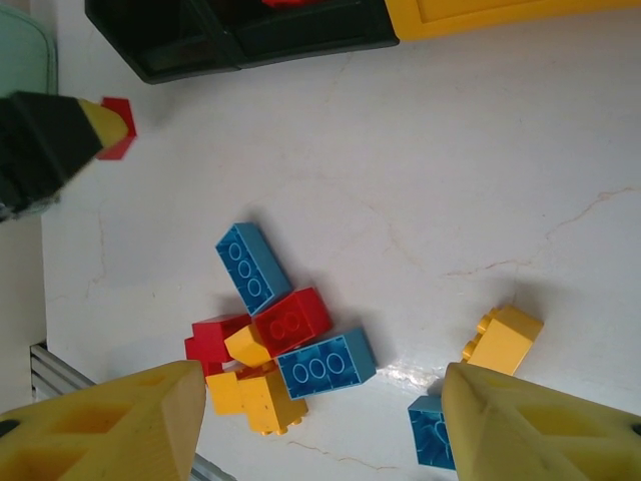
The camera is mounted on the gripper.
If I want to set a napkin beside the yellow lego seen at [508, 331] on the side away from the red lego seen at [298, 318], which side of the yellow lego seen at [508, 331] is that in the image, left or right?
right

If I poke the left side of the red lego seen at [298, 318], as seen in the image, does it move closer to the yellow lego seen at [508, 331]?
yes

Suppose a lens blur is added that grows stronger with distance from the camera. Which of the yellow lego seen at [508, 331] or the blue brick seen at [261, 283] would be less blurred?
the yellow lego

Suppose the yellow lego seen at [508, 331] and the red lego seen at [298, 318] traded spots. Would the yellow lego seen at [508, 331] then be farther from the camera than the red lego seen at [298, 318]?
yes

